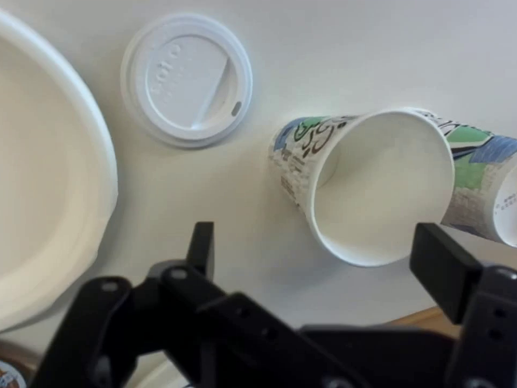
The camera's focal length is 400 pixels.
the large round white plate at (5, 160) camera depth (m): 0.26
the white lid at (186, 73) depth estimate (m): 0.26
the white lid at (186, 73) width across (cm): 9
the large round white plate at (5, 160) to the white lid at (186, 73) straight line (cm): 13
